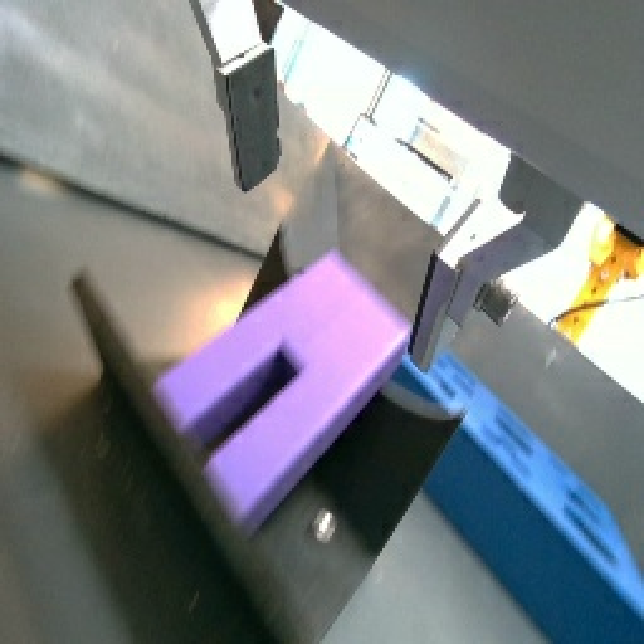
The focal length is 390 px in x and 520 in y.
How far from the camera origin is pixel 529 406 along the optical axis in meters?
0.530

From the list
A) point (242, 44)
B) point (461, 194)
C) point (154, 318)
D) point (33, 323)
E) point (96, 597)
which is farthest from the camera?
point (461, 194)

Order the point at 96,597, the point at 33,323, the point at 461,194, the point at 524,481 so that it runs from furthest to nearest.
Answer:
the point at 461,194
the point at 524,481
the point at 33,323
the point at 96,597

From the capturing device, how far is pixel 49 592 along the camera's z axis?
102 mm

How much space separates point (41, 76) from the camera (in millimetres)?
264

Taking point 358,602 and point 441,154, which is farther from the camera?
point 441,154

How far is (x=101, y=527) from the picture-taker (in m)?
0.122

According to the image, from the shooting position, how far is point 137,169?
1.057 feet

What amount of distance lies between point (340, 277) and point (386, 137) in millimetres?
2596

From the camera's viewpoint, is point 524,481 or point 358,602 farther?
point 524,481

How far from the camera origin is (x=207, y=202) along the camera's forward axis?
0.393 m

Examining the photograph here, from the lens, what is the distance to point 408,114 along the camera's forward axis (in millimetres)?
2646

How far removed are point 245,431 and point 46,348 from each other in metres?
0.091

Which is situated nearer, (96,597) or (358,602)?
(96,597)

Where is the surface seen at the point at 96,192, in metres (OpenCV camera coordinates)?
(-0.163, -0.073, 0.291)

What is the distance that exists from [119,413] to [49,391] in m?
0.026

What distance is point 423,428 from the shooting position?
0.174 m

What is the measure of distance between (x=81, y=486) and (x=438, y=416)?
0.456 feet

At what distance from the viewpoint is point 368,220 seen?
2.171 ft

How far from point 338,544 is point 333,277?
92mm

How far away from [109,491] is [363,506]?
110 millimetres

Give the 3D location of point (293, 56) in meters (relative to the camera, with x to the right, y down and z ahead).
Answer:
(-0.153, -1.404, 2.753)

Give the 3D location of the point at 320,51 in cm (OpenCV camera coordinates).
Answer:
(4.2, -143.2, 275.6)
